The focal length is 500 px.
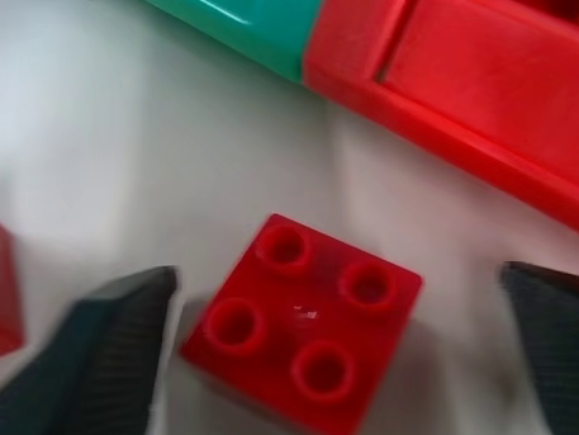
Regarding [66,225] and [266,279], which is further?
[66,225]

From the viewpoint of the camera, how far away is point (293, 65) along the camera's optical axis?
0.350 feet

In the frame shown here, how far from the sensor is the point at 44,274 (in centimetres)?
11.5

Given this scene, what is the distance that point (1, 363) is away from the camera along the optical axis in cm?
10.4

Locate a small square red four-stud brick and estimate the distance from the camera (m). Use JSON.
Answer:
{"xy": [300, 331], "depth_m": 0.084}

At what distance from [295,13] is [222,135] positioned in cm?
3.9

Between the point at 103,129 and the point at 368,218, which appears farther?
the point at 103,129

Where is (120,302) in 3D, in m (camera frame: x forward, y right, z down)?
(0.073, -0.024, 0.012)

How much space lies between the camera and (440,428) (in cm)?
8.6

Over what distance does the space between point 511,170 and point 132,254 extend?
8.1 centimetres

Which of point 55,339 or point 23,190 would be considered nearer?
point 55,339

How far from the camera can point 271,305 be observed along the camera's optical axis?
88mm

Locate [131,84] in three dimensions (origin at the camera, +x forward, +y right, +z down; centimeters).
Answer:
(14.3, -4.4, -3.7)

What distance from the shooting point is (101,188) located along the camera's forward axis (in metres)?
0.126

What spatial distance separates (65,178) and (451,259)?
0.096m

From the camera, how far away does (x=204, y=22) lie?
117 millimetres

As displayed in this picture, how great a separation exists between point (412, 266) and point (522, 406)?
33 millimetres

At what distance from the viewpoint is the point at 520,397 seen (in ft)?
0.290
